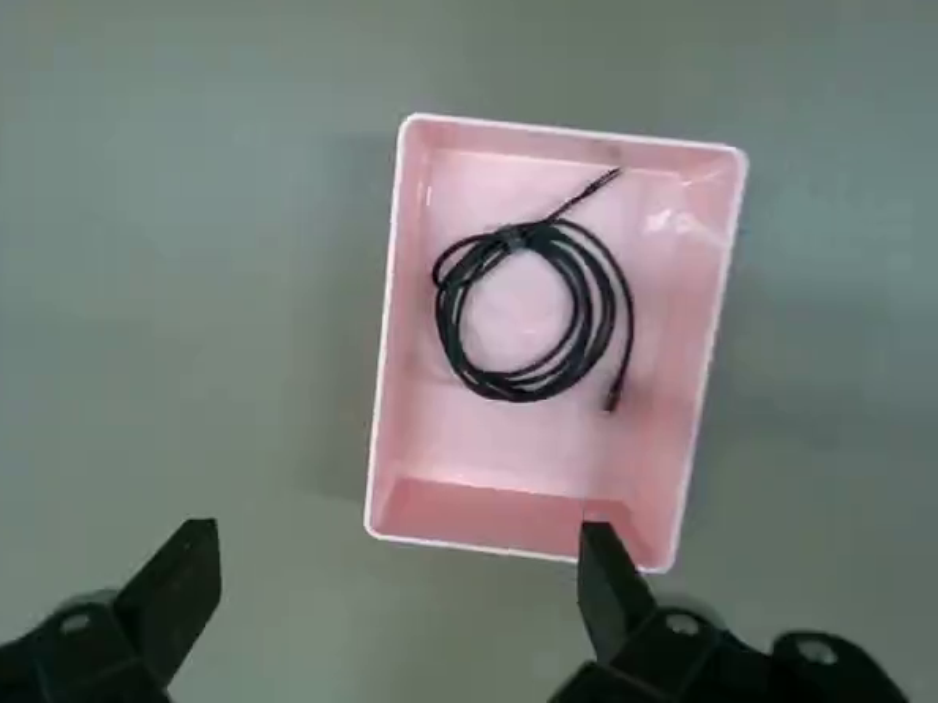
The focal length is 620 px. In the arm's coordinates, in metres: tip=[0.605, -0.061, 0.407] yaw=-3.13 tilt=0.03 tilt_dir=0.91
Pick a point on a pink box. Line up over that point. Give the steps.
Pink box: pixel (472, 473)
Where the gripper would land: (441, 325)
Error right in the image ≈ 0.028 m
Error up in the image ≈ -0.137 m
Image right, in the arm's axes = (cos(yaw), sin(yaw)) = (cos(-3.13), sin(-3.13)) = (-1.000, -0.012)
Image up, in the arm's axes = (-sin(yaw), cos(yaw)) = (0.012, -1.000)
Move = error right × image right + error up × image up = 0.028 × (-1.000, -0.012) + (-0.137) × (0.012, -1.000) = (-0.030, 0.137) m
Goal = tip + move = (0.605, -0.061) + (-0.030, 0.137) = (0.575, 0.076) m
Distance to move = √((-0.030)² + 0.137²) = 0.140 m
Lined up before the move (within 0.02 m)? 0.140 ≥ 0.02, so no
